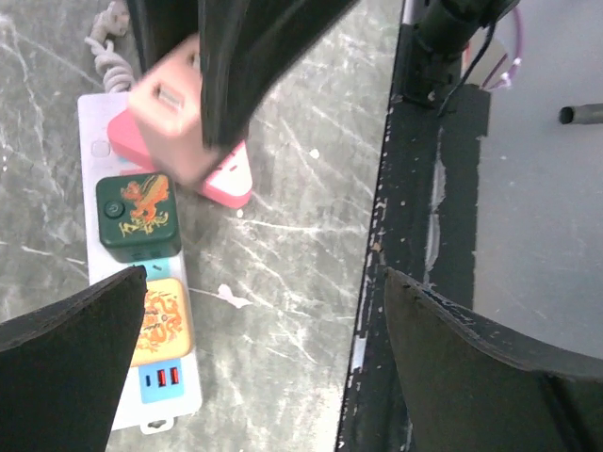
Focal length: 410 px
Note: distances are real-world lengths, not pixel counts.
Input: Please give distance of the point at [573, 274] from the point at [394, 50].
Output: 33.3 cm
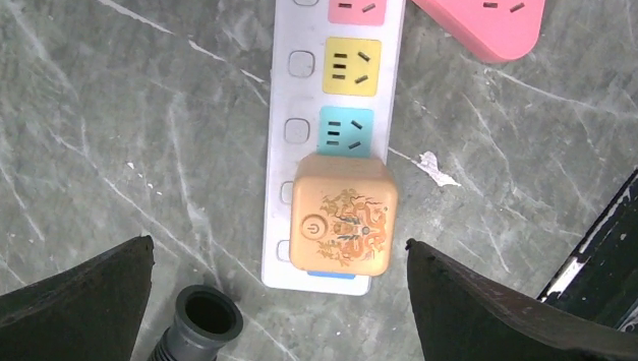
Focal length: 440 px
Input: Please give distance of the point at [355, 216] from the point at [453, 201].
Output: 11.9 cm
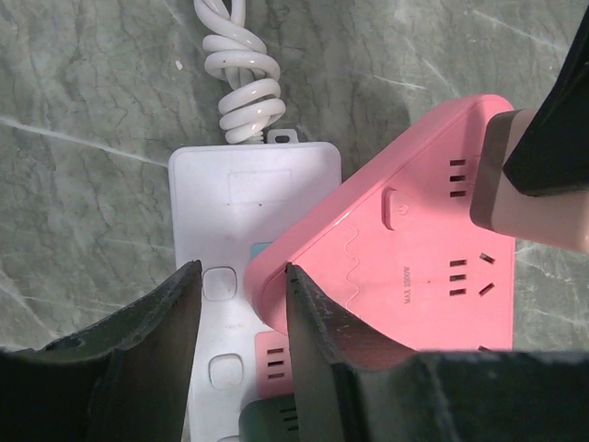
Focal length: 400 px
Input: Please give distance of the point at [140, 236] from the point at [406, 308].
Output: 12.9 cm
